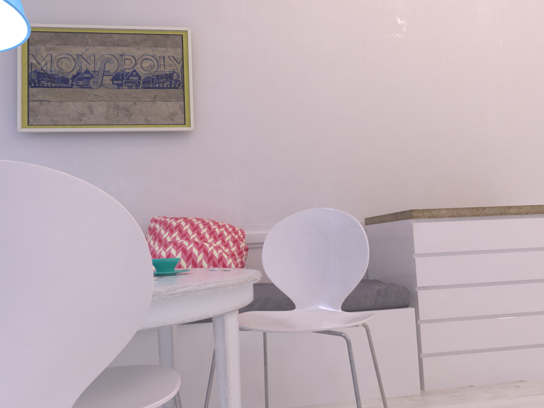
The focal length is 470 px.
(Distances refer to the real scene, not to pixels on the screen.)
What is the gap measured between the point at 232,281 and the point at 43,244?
1.54 ft

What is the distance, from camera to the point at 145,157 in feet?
9.11

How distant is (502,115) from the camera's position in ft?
10.4

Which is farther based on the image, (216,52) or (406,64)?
(406,64)

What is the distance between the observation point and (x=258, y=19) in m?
2.96

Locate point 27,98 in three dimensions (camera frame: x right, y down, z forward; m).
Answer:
(-1.37, -0.60, 2.65)

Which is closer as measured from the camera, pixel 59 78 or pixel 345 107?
pixel 59 78

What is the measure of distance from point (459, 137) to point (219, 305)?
2529 millimetres

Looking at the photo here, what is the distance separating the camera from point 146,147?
2.78m

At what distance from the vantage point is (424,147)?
10.0 ft

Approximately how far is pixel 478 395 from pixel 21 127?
8.83ft

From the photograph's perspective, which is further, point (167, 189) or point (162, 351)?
point (167, 189)

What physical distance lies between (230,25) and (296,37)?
424 mm

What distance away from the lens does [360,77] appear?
3030mm

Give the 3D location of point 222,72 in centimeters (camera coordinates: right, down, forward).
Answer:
(-31, -81, 289)

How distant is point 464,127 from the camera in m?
3.11

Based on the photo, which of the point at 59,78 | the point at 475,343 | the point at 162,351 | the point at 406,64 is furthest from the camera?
the point at 406,64

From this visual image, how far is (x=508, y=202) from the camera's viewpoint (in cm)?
310

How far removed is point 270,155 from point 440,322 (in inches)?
53.1

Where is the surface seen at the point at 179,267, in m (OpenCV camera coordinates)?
(-0.44, 0.30, 2.26)

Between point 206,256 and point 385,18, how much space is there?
1985 mm

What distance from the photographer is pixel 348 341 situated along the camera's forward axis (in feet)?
4.55

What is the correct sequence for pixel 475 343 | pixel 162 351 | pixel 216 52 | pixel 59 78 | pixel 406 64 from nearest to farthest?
pixel 162 351, pixel 475 343, pixel 59 78, pixel 216 52, pixel 406 64
